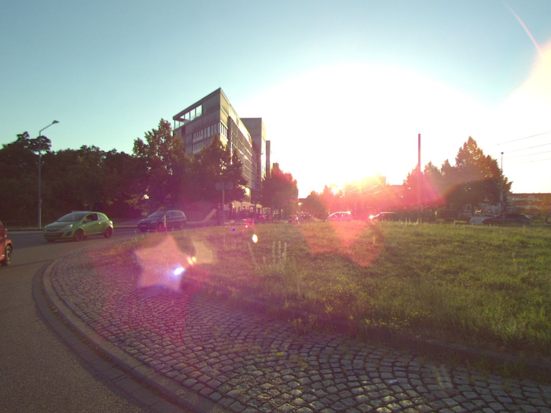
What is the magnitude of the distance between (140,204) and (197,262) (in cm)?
4023

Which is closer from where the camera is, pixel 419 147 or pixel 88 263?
pixel 88 263

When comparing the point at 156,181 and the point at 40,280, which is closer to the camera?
the point at 40,280

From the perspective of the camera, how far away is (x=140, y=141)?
48.4 meters

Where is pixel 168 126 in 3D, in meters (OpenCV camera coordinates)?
(-13.98, -10.12, 49.77)

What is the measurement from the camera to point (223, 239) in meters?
15.8

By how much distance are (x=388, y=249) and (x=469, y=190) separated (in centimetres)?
6548

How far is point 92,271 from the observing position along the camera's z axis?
8.74 metres

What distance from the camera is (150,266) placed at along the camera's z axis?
344 inches

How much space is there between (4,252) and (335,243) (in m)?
9.53

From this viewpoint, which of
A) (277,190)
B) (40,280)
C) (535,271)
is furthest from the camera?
(277,190)

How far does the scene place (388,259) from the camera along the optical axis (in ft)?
29.5

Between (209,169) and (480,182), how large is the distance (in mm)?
45422

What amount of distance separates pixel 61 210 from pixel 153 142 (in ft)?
86.1

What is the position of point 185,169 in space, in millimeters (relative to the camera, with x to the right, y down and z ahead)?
(-11078, -4395, 47043)

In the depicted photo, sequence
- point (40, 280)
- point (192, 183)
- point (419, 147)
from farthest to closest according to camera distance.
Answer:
point (192, 183)
point (419, 147)
point (40, 280)

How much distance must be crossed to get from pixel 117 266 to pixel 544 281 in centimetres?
874

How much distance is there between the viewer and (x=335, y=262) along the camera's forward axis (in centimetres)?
887

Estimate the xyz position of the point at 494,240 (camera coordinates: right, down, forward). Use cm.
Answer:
(720, 108, 1270)

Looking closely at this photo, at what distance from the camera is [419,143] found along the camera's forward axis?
1448 inches

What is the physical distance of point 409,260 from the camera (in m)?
8.71

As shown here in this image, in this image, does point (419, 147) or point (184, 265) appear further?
point (419, 147)

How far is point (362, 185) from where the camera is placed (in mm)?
57412
